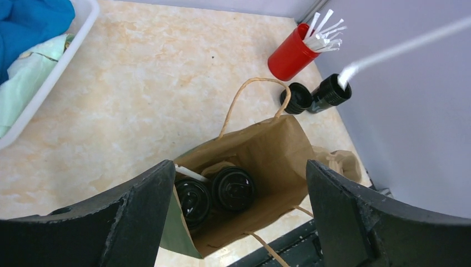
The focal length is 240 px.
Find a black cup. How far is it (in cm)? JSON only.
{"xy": [331, 95], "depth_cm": 70.3}
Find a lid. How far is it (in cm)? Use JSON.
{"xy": [236, 186], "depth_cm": 45.3}
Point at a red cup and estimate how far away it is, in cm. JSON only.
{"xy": [291, 57], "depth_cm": 72.1}
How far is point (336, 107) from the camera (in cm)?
94.2
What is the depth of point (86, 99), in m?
0.502
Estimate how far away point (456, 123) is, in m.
0.660
